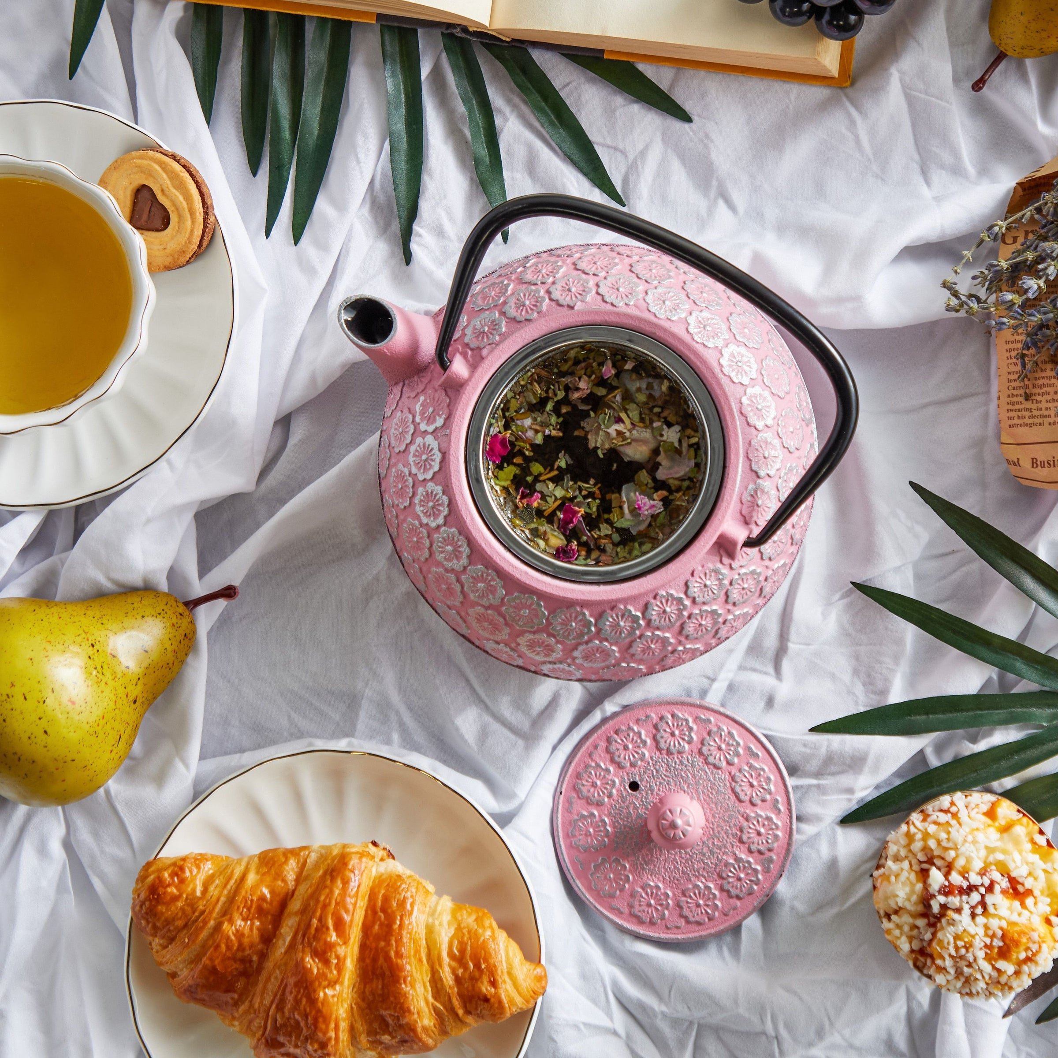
<question>How far back from the lens is the black teapot handle at [688, 258]? Answer in cm.</question>
<answer>About 41.7 cm.</answer>
<question>How far back from the lens is the shortbread biscuit at [163, 204]? Answer in cm.</question>
<answer>About 52.4 cm.</answer>
<question>How far back from the lens is the pink cast iron teapot at [652, 330]? Answer in cm.</question>
<answer>About 46.3 cm.</answer>
<question>How far back from the lens is the pink teapot lid at [673, 819]? Answer in cm.</question>
<answer>About 54.6 cm.</answer>
<question>Does the pink cast iron teapot at [652, 330] surpass 9 cm in width?</question>
<answer>Yes.</answer>
